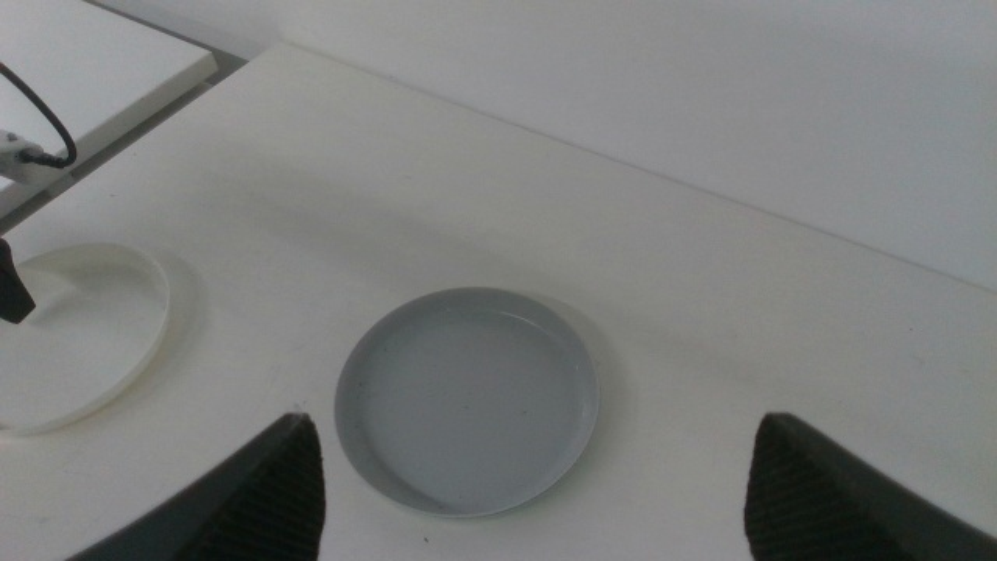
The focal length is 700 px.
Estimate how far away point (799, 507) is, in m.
0.100
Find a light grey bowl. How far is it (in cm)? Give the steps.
Pixel: (466, 396)
Opposite edges: (335, 402), (598, 402)
Apparent span = 598 - 335 = 263 px
Real span ≈ 18.9 cm
Distance from the camera = focal length * real span / apparent span = 700 * 18.9 / 263 = 50.3 cm
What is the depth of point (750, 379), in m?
0.522
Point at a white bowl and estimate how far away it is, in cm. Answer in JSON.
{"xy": [70, 337], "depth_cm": 57.9}
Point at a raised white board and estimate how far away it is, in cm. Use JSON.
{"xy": [108, 63], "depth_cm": 83.1}
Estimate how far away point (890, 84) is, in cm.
49.3
